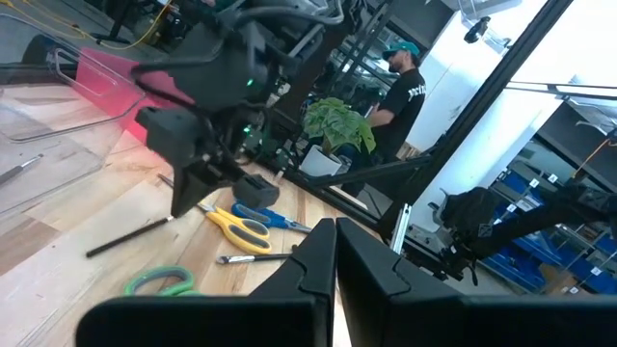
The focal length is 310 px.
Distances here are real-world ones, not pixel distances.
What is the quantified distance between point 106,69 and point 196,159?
37.7 cm

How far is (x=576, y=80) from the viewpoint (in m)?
3.051

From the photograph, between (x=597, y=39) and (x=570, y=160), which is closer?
(x=597, y=39)

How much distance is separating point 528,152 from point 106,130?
4580mm

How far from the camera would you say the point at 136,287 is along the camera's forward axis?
278 millimetres

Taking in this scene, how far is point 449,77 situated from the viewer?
3.713 m

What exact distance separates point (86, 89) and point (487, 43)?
416.5cm

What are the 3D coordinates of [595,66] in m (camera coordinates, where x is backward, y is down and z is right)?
(-2.959, -1.051, 2.721)

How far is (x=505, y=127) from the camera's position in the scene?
3.500 m

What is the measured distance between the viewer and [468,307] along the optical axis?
3.5 cm

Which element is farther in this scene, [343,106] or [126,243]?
[343,106]

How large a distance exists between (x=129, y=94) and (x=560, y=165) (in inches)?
187.71

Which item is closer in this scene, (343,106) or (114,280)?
(114,280)

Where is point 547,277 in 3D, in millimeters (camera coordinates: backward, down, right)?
(-4100, 1345, 3136)

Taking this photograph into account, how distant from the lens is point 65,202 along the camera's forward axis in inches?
12.43

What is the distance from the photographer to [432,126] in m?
3.846

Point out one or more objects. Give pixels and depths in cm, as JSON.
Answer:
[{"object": "thin dark paintbrush", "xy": [130, 236], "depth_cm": 32.6}]

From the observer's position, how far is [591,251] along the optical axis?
400.5 centimetres
